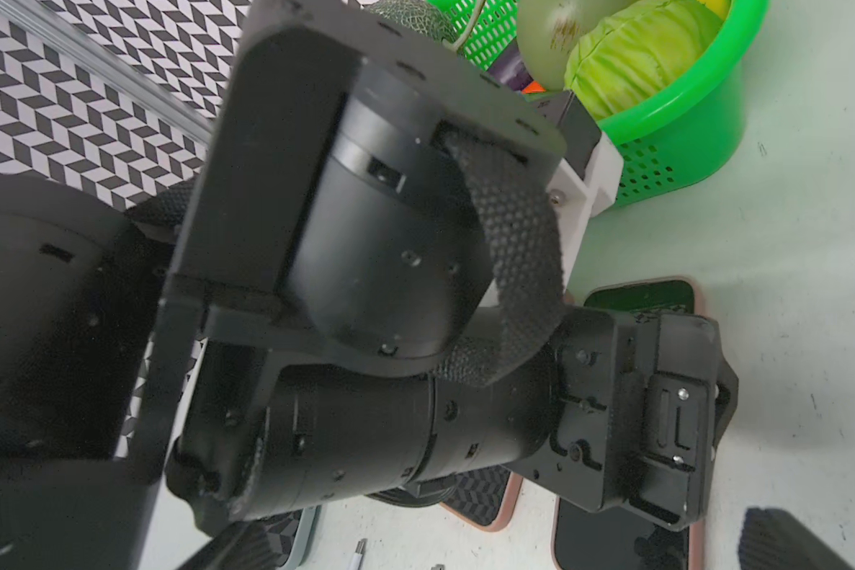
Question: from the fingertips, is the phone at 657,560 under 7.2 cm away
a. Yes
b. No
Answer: a.

